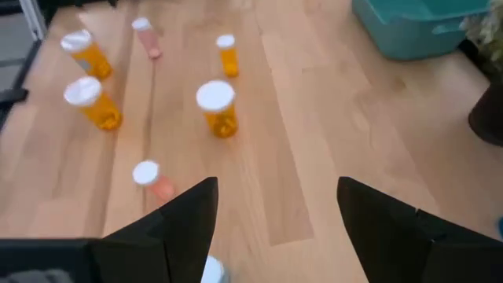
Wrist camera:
> After a quarter turn clockwise of the image, which of the small bottle at pixel <142, 26> or the pink bottle at pixel <147, 177> lies closer to the right edge?
A) the pink bottle
B) the small bottle
B
> Which way, right or left, should a helper shove the pink bottle at pixel <147, 177>, as seen by the camera, so the gap between it and the gripper shrinks?
A) right
B) left
A
> Should a planner that only sees the right half of the picture be able to grasp the blue bin at pixel <411, 26>?
A) no
B) yes
B
